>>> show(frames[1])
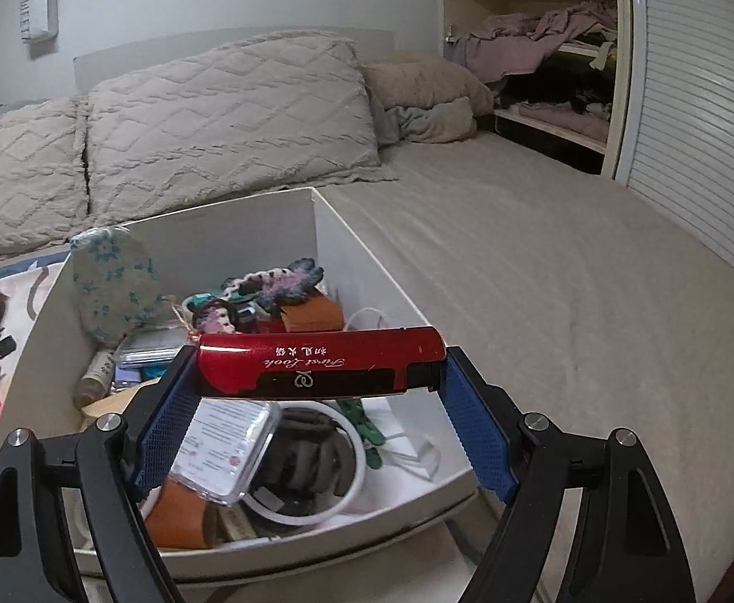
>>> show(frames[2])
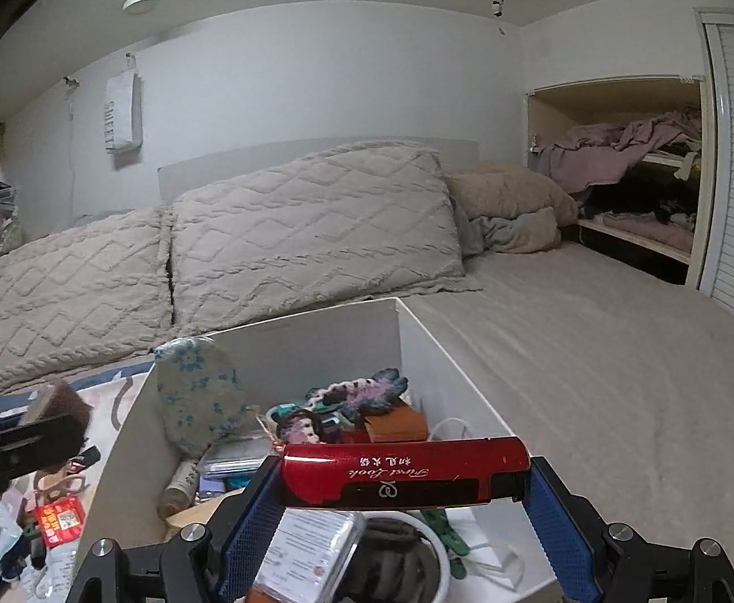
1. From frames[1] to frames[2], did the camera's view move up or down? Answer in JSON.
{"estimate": "up"}
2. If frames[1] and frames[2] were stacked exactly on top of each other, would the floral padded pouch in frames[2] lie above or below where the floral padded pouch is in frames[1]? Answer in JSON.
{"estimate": "below"}
